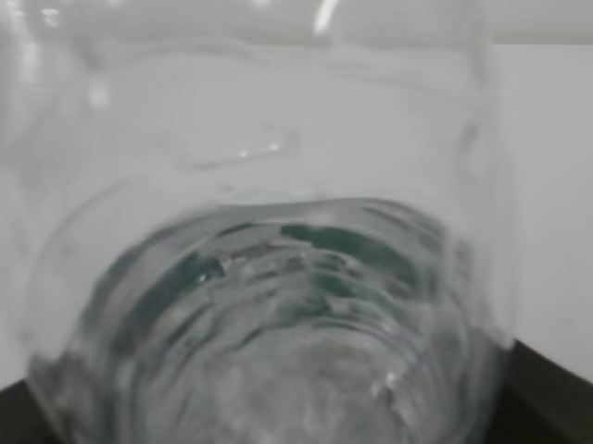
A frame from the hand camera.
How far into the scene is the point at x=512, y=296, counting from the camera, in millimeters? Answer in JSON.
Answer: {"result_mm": 178}
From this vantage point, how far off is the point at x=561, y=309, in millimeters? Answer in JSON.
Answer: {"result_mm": 171}
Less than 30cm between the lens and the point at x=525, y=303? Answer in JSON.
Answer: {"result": true}
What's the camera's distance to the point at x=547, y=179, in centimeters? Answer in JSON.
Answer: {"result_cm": 22.8}
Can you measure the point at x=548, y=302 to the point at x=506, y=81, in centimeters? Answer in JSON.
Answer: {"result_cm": 18.8}
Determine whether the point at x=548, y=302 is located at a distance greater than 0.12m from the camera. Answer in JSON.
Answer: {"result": true}
